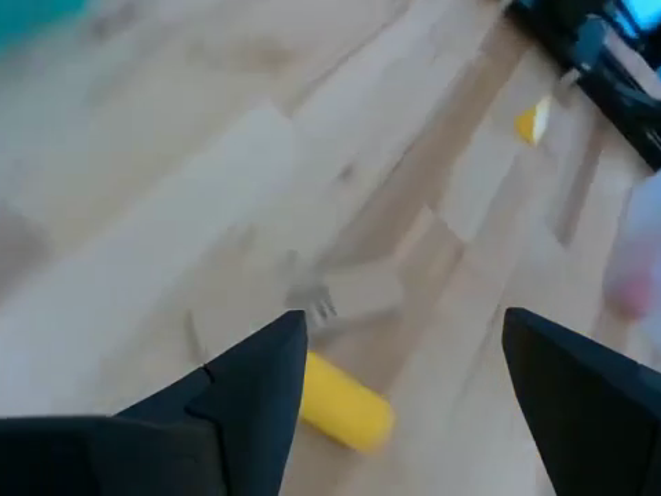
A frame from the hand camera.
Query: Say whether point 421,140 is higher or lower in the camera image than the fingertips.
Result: higher
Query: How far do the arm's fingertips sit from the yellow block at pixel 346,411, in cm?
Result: approx. 12.5cm
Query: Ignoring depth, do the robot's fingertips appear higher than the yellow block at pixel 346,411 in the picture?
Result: yes
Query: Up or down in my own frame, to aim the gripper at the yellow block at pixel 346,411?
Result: down
